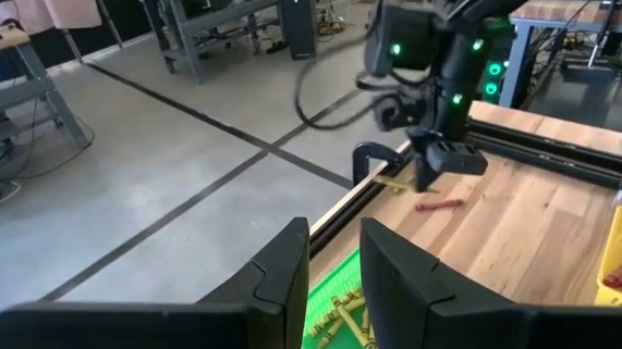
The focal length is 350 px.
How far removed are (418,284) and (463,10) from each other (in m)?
0.34

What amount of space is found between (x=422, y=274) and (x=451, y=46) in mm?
343

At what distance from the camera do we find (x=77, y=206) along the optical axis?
2.10m

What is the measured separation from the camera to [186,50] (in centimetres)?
329.5

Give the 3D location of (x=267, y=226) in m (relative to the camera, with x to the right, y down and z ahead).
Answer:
(-0.222, 0.264, 1.785)

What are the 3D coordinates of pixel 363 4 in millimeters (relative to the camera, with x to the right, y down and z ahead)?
(736, -2405, 4977)

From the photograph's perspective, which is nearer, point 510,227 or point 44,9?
point 510,227

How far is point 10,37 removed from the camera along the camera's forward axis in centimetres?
211.0

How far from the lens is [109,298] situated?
1542 millimetres

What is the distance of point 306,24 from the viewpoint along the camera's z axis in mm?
3457

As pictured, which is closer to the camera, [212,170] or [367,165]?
[367,165]

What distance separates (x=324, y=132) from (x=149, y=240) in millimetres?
1310

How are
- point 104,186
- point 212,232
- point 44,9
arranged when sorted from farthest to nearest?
1. point 44,9
2. point 104,186
3. point 212,232

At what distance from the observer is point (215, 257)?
1.66 m

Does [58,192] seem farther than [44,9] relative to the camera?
No

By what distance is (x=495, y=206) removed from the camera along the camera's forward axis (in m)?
0.56

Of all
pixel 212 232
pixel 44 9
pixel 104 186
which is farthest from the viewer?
pixel 44 9

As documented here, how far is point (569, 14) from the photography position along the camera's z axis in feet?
4.37

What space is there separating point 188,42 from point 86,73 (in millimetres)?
1723

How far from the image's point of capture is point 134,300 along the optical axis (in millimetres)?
1516

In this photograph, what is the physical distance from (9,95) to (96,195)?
0.98 metres

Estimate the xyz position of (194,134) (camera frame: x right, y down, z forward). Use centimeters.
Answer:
(-88.0, -30.5, 264.2)

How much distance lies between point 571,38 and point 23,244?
142.70 inches
